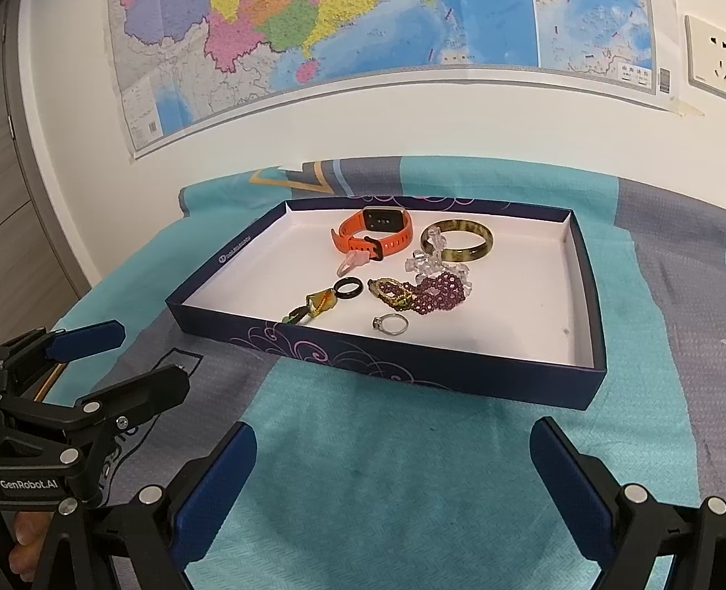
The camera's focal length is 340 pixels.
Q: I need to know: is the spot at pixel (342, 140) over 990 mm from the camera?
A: nope
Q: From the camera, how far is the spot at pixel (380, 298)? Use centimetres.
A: 23.9
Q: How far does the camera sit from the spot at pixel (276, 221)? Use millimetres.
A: 360
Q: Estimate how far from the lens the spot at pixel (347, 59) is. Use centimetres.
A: 34.3
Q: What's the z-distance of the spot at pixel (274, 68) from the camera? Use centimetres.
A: 38.2
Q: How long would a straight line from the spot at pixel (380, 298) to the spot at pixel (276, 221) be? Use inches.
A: 7.2
